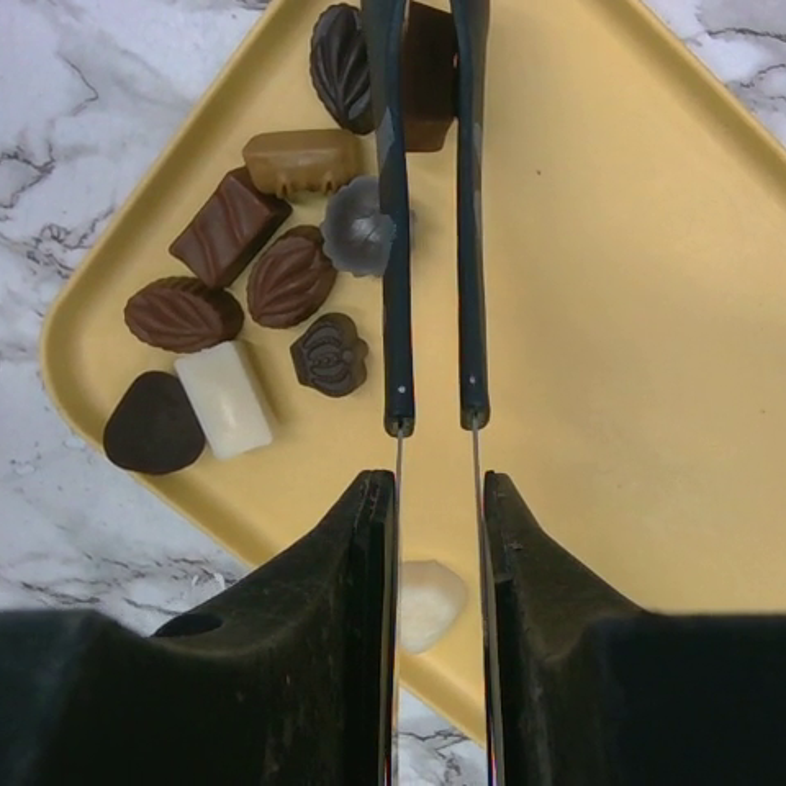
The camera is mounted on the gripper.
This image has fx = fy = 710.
Suppose the arm on whichever side of the frame is closer handles the yellow tray at (750, 361). Is that the left-side arm?
no
Seen through the front of a slide of this image, which side holds the yellow tray at (750, 361), right or left?
right
